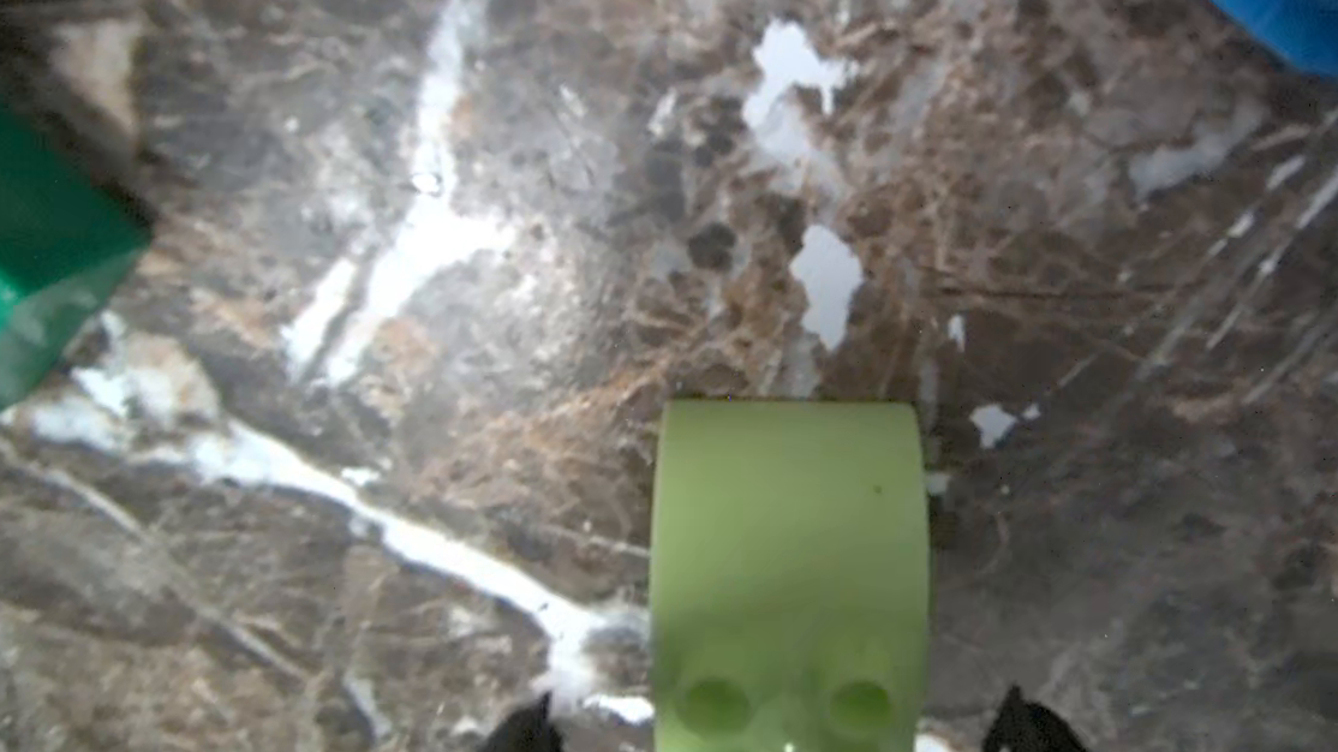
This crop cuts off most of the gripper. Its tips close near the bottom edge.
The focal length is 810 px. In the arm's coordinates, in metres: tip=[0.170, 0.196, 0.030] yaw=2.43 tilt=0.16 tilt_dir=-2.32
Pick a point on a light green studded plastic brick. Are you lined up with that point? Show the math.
Light green studded plastic brick: pixel (786, 484)
Spot straight below the gripper: (776, 738)
Offset right in the image ≈ 0.001 m
Offset up in the image ≈ 0.028 m
Image right, in the arm's axes = (cos(yaw), sin(yaw)) = (cos(2.43), sin(2.43)) = (-0.757, 0.653)
Image up, in the arm's axes = (-sin(yaw), cos(yaw)) = (-0.653, -0.757)
Move = offset right × image right + offset up × image up = 0.001 × (-0.757, 0.653) + 0.028 × (-0.653, -0.757) = (-0.019, -0.021) m
New position = tip + move = (0.170, 0.196) + (-0.019, -0.021) = (0.151, 0.175) m
Length of the move = √((-0.019)² + (-0.021)²) = 0.028 m
Lined up (within 0.02 m)? 0.028 ≥ 0.02, so no
